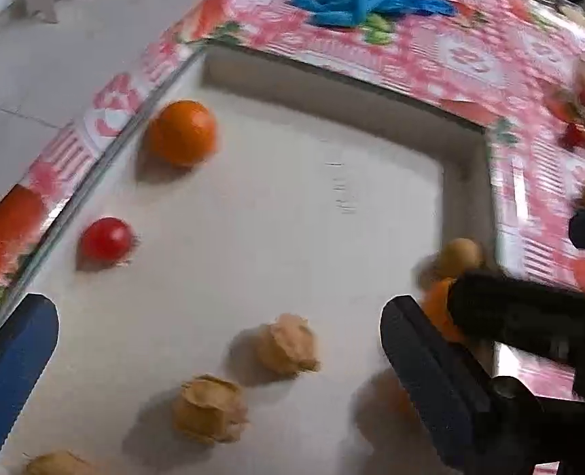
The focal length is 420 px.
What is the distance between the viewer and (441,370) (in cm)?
8.6

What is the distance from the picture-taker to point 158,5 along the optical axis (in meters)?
1.332

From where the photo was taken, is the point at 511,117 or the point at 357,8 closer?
the point at 511,117

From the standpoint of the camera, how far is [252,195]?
0.236 m

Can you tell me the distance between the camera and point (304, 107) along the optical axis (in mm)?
281

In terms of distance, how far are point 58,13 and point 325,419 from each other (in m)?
1.638

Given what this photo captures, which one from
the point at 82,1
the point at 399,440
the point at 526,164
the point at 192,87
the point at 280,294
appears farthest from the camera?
the point at 82,1

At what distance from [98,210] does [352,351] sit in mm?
144

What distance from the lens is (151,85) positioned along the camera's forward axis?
255 millimetres

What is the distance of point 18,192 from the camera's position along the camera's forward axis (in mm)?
174

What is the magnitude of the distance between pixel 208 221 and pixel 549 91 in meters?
0.394

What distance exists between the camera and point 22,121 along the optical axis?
932 mm

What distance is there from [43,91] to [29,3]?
540mm

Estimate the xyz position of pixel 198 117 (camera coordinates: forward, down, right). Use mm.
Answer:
(219, -66, -51)

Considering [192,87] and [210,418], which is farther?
[192,87]

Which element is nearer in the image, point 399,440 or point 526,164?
point 399,440

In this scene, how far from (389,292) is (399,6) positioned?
0.329m

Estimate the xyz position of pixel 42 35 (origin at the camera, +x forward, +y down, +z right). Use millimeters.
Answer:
(1137, -691, -852)

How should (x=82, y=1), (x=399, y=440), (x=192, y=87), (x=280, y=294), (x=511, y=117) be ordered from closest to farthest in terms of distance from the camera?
(x=399, y=440) → (x=280, y=294) → (x=192, y=87) → (x=511, y=117) → (x=82, y=1)

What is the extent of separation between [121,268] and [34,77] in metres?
1.184

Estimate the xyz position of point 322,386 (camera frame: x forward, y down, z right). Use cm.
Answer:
(18.6, 6.9, 1.6)

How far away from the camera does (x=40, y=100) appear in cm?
98.0

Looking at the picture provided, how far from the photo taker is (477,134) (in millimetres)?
264
